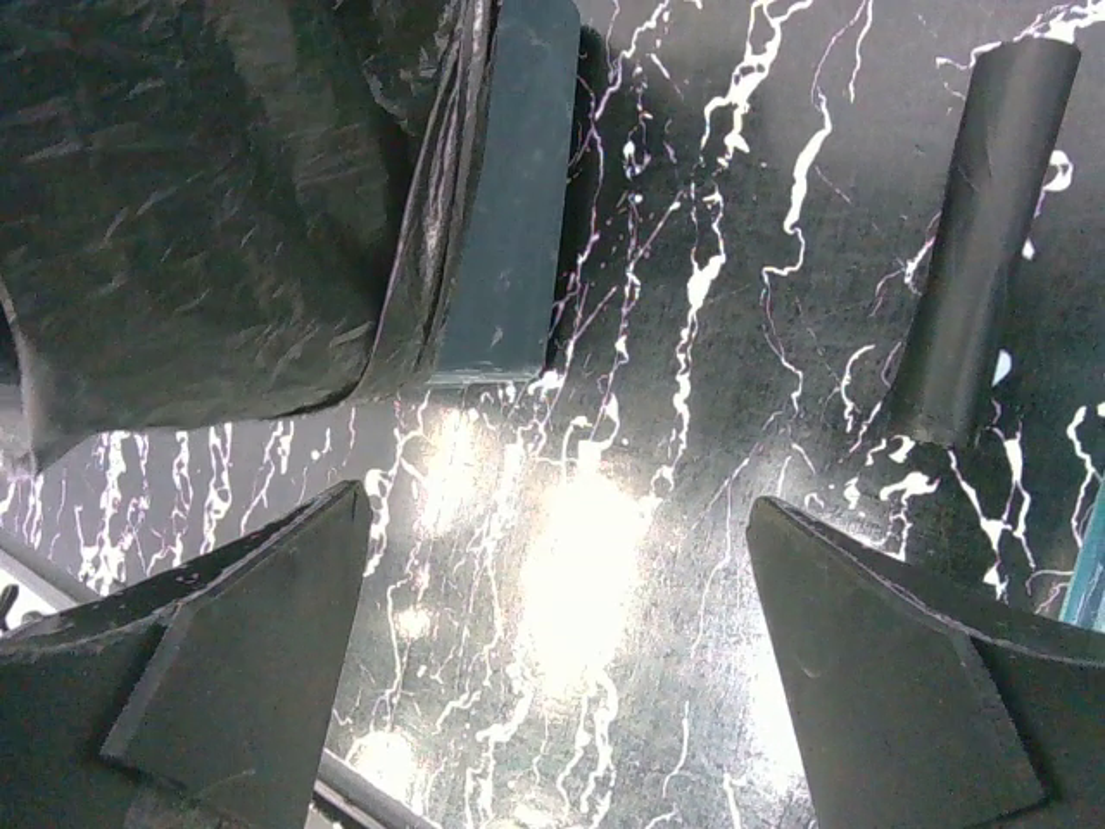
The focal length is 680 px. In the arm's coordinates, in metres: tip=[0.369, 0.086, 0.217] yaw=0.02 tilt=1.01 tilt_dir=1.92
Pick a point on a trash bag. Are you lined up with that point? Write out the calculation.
Trash bag: pixel (151, 154)
Where the gripper would land if lowered vertically: (751, 482)
Gap right in the image ≈ -0.094 m
Gap up in the image ≈ 0.088 m
Image right, in the arm's axes = (cos(yaw), sin(yaw)) = (cos(0.02), sin(0.02)) = (1.000, 0.020)
Image up, in the arm's axes = (-sin(yaw), cos(yaw)) = (-0.020, 1.000)
Move = gap right × image right + gap up × image up = -0.094 × (1.000, 0.020) + 0.088 × (-0.020, 1.000) = (-0.096, 0.086) m
New position = tip + move = (0.369, 0.086) + (-0.096, 0.086) = (0.273, 0.172) m
Distance to move = √((-0.096)² + 0.086²) = 0.129 m
Lined up (within 0.02 m)? 0.129 ≥ 0.02, so no
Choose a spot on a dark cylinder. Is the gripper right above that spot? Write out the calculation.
Dark cylinder: pixel (1022, 78)
Where the gripper would land if lowered vertically: (751, 482)
Gap right in the image ≈ 0.114 m
Gap up in the image ≈ 0.155 m
Image right, in the arm's axes = (cos(yaw), sin(yaw)) = (cos(0.02), sin(0.02)) = (1.000, 0.020)
Image up, in the arm's axes = (-sin(yaw), cos(yaw)) = (-0.020, 1.000)
Move = gap right × image right + gap up × image up = 0.114 × (1.000, 0.020) + 0.155 × (-0.020, 1.000) = (0.111, 0.157) m
New position = tip + move = (0.369, 0.086) + (0.111, 0.157) = (0.480, 0.243) m
Distance to move = √(0.111² + 0.157²) = 0.192 m
Lined up (within 0.02 m)? 0.192 ≥ 0.02, so no
